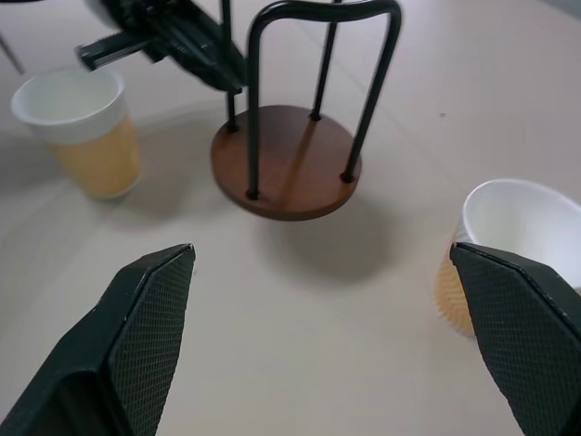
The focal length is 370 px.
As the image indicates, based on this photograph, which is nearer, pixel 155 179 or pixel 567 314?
pixel 567 314

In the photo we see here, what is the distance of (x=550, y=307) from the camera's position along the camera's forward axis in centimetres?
6.6

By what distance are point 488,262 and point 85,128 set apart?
25.8 cm

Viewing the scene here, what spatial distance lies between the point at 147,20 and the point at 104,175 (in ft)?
0.40

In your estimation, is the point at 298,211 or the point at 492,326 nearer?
the point at 492,326

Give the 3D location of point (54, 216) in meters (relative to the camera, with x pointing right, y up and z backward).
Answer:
(-0.194, 0.001, -0.295)

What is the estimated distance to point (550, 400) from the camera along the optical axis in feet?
0.21

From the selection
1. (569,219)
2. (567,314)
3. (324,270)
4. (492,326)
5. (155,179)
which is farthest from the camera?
(155,179)

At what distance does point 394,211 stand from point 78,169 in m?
0.25

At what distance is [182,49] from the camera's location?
235mm

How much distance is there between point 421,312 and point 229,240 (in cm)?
14.8

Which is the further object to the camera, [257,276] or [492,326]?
[257,276]

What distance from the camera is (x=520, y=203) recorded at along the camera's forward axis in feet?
0.76

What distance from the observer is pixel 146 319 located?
0.07 metres

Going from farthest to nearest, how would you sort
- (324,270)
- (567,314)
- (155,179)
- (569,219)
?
(155,179)
(324,270)
(569,219)
(567,314)

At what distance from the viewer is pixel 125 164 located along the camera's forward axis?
0.29 m

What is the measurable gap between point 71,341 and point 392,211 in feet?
0.90

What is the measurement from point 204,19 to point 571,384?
25.7 cm

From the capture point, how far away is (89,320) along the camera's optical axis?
0.06m

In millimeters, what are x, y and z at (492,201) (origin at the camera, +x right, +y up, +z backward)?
(126, 10, -230)

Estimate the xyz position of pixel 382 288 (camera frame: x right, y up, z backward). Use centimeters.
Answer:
(6.6, -5.1, -26.6)

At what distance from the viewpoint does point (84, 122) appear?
24.4 centimetres

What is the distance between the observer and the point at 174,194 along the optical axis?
30.9cm
